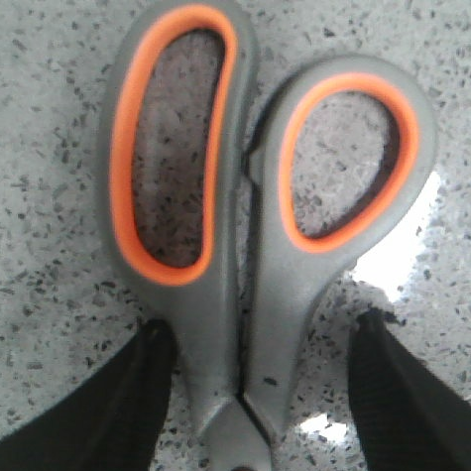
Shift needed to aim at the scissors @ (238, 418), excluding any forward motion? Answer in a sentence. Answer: The offset is 0.3 inches left and 0.6 inches down.
